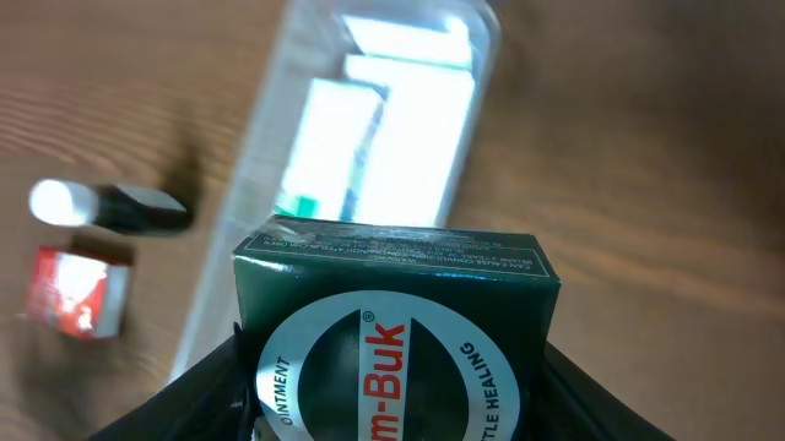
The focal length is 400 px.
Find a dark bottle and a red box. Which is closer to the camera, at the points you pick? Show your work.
Dark bottle: at (129, 208), depth ≈ 30.3 cm
Red box: at (80, 282), depth ≈ 35.1 cm
Comparison: 30.3 < 35.1
Closer: dark bottle
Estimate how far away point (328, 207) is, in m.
0.274
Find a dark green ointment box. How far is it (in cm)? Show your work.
Position in the image: (396, 314)
Opposite edges: (243, 327), (547, 331)
Span in pixels = √((547 − 243)² + (331 − 327)²) = 304 px
Real span ≈ 5.6 cm
Depth = focal length × real span ÷ span in pixels = 400 × 5.6 ÷ 304 = 7.4 cm
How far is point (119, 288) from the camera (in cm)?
36.5
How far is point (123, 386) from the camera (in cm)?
36.9
